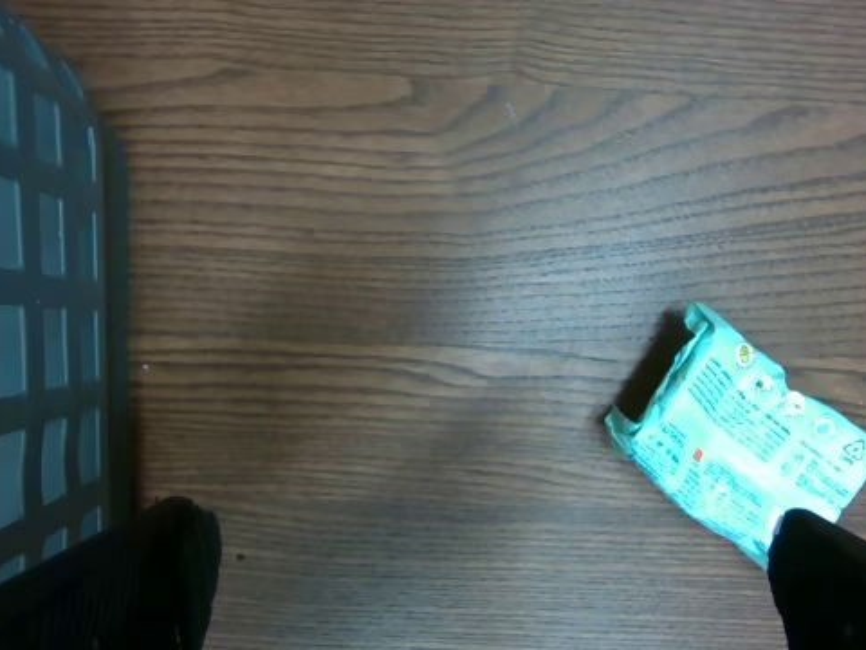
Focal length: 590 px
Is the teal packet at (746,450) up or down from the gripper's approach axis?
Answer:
Down.
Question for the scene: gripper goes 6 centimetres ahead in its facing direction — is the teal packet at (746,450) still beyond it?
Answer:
Yes.
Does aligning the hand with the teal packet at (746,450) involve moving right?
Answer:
Yes.
